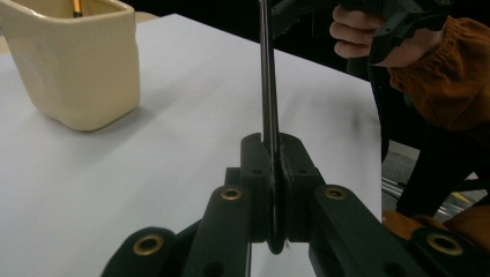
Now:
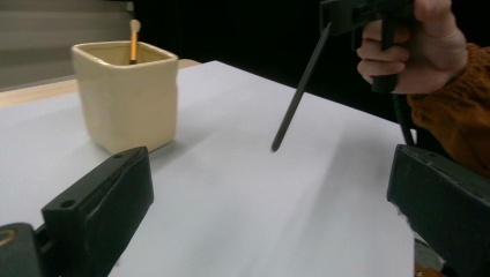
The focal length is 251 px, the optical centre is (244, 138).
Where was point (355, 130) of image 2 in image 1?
[326, 88]
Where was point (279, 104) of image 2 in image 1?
[250, 63]
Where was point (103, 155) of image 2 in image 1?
[57, 128]
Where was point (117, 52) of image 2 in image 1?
[54, 1]
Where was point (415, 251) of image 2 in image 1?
[383, 200]
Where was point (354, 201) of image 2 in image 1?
[328, 158]
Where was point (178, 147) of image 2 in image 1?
[144, 114]
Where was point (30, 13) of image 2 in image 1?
out of view
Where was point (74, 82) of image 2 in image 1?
[3, 40]
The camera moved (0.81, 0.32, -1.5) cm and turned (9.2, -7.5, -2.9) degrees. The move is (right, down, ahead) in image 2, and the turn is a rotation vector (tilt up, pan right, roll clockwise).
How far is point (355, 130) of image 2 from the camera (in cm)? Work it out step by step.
Same point in image 1: (326, 88)
Lens distortion: small
Without the rotation = (326, 88) rotated by (-9.2, 7.5, 2.9) degrees = (364, 133)
Parallax in x = 364 - 355 = 9 px, too small to triangulate
Depth by eye ≈ 45.0 cm
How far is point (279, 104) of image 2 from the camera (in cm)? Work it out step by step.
Same point in image 1: (250, 63)
Lens distortion: small
Without the rotation = (250, 63) rotated by (-9.2, 7.5, 2.9) degrees = (285, 106)
Parallax in x = 285 - 279 = 6 px, too small to triangulate
Depth by eye ≈ 49.3 cm
